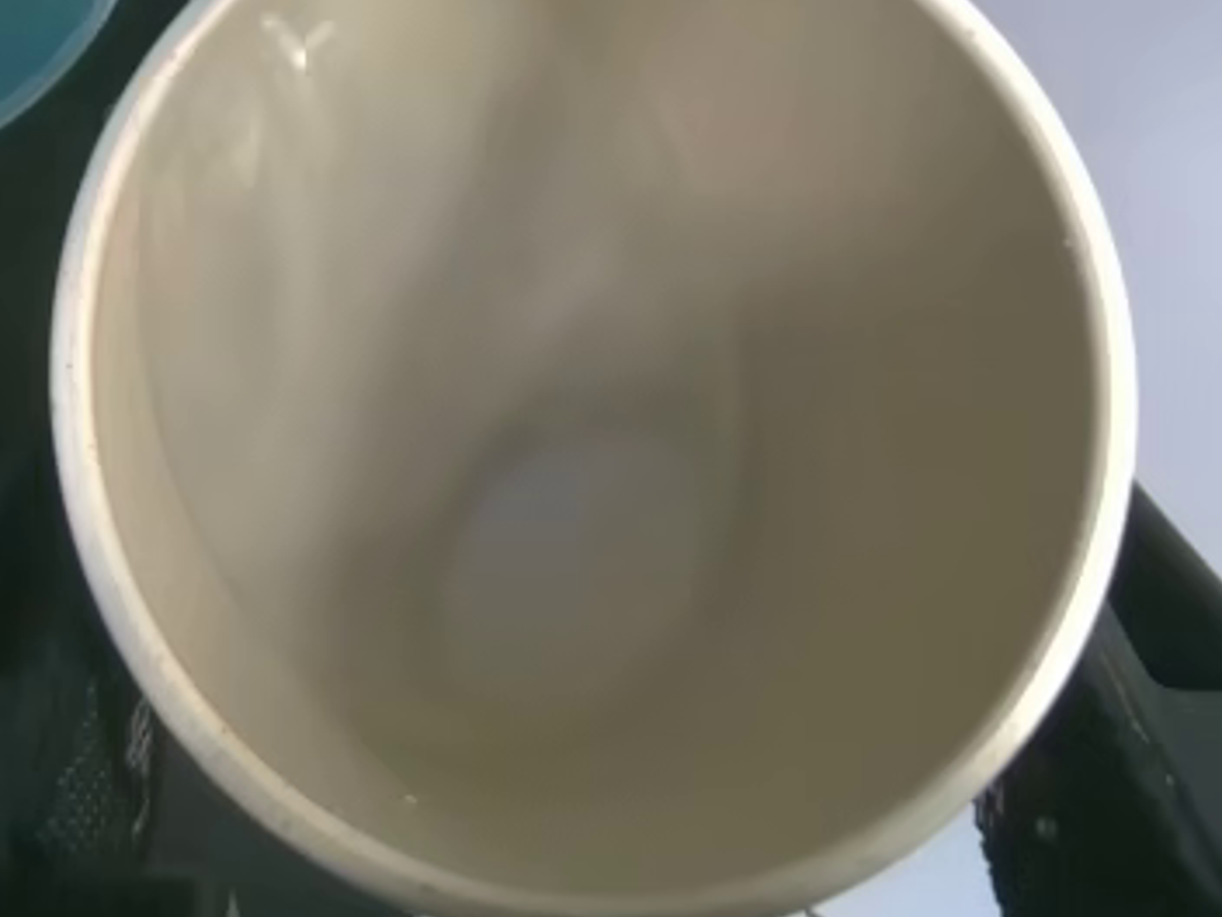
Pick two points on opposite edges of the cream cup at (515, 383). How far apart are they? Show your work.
Physical span ≈ 7.2 cm
Opposite edges: (53, 337), (1134, 445)
Span in the image = sqrt((1134 - 53)^2 + (445 - 337)^2) = 1086 px
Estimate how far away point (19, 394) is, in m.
0.25
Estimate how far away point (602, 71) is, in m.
0.10
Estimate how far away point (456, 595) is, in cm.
11.8
